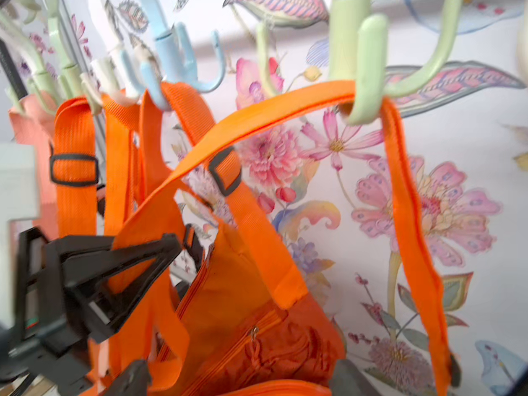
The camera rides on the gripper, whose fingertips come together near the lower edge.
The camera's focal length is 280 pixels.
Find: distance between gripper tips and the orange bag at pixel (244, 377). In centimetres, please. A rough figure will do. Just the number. 32
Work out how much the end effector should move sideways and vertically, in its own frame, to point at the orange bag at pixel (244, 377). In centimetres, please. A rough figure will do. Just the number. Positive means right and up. (1, -26)
